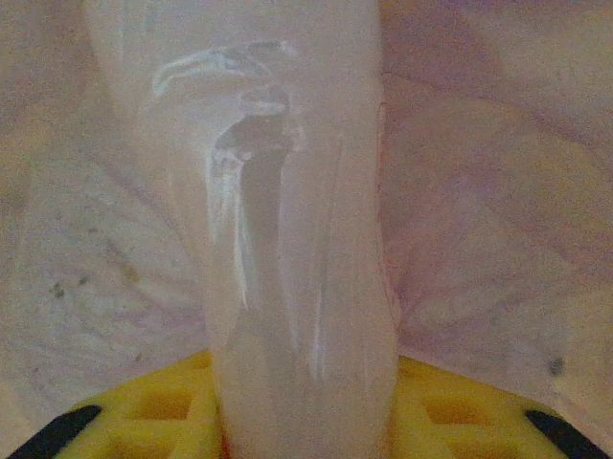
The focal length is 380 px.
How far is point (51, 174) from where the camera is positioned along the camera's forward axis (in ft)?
0.420

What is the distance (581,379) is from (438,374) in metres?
0.103

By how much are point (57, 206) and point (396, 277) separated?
12.0 cm

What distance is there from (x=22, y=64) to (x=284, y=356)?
0.423 feet

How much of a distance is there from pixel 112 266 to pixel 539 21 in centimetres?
15.9

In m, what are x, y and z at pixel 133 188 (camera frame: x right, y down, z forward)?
(-0.059, -0.014, 0.127)

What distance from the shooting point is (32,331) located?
0.139 meters

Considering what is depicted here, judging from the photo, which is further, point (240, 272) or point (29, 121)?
point (29, 121)

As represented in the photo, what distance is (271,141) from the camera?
6.9 centimetres

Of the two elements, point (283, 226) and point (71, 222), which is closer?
point (283, 226)

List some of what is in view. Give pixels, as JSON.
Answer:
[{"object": "clear plastic bottle", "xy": [298, 288]}]

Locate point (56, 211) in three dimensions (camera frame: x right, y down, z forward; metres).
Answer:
(-0.088, -0.006, 0.130)

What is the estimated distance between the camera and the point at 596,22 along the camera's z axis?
112mm

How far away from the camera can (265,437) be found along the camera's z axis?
64mm

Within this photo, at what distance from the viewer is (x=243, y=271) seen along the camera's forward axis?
0.068 m

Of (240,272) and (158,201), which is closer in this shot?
(240,272)

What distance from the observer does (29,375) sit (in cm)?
14.2

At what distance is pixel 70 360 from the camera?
0.461ft
